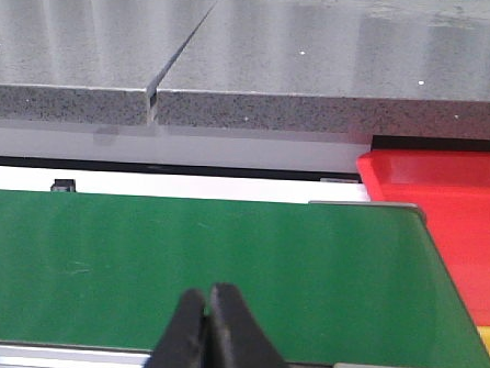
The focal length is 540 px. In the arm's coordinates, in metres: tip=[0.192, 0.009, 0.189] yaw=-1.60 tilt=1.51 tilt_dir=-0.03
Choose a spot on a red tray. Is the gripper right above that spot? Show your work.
Red tray: pixel (481, 229)
Going straight down, the gripper lands: below the image
Offset right in the image ≈ 0.242 m
Offset up in the image ≈ 0.332 m
Image right, in the arm's axes = (cos(yaw), sin(yaw)) = (cos(-1.60), sin(-1.60)) = (-0.029, -1.000)
Image up, in the arm's axes = (-sin(yaw), cos(yaw)) = (1.000, -0.029)
Move = offset right · image right + offset up · image up = 0.242 · (-0.029, -1.000) + 0.332 · (1.000, -0.029) = (0.325, -0.252) m
Goal = tip + move = (0.192, 0.009) + (0.325, -0.252) = (0.517, -0.243) m
Length of the move = √(0.325² + (-0.252)²) = 0.411 m
Lined up (within 0.02 m)? 0.411 ≥ 0.02, so no
